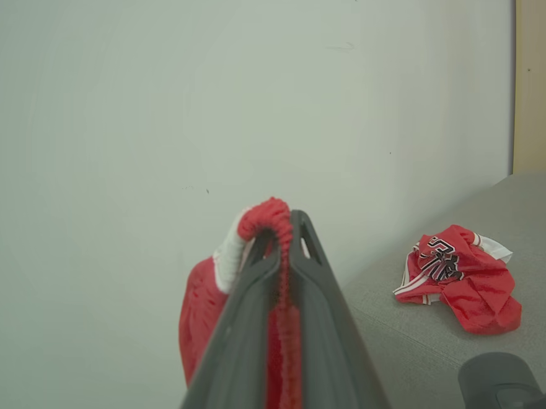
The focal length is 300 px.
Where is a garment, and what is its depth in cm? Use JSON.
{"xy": [456, 273], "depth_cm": 50.7}
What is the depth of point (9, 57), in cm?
37.0
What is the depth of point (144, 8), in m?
0.452
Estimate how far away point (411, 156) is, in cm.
92.1
